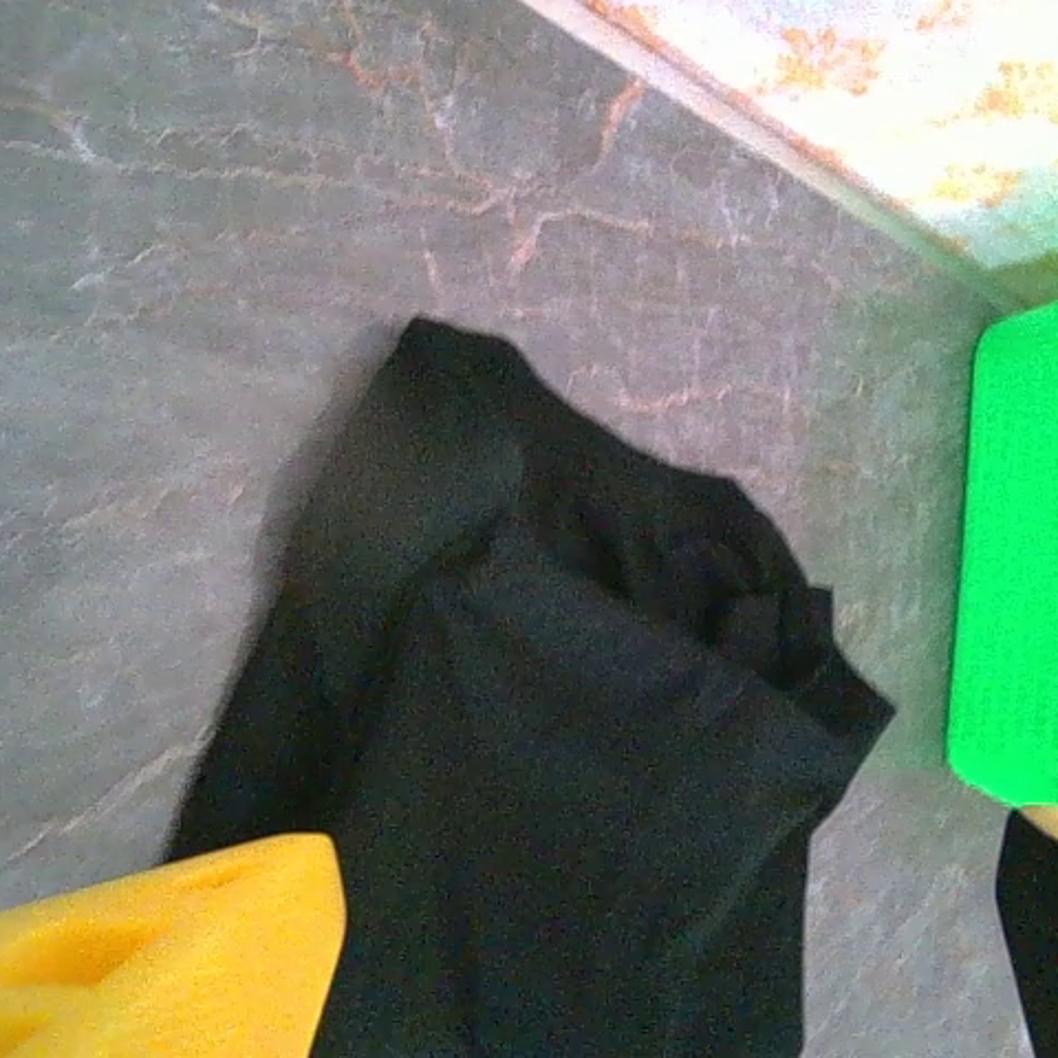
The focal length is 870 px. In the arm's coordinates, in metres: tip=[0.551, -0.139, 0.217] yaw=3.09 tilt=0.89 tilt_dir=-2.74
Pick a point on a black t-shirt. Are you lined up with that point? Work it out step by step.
Black t-shirt: pixel (556, 794)
Spot straight below the gripper: (120, 619)
Error right in the image ≈ 0.122 m
Error up in the image ≈ -0.079 m
Image right, in the arm's axes = (cos(yaw), sin(yaw)) = (cos(3.09), sin(3.09)) = (-0.999, 0.052)
Image up, in the arm's axes = (-sin(yaw), cos(yaw)) = (-0.052, -0.999)
Move = error right × image right + error up × image up = 0.122 × (-0.999, 0.052) + (-0.079) × (-0.052, -0.999) = (-0.118, 0.085) m
Goal = tip + move = (0.551, -0.139) + (-0.118, 0.085) = (0.433, -0.054) m
Distance to move = √((-0.118)² + 0.085²) = 0.145 m
Lined up (within 0.02 m)? 0.145 ≥ 0.02, so no
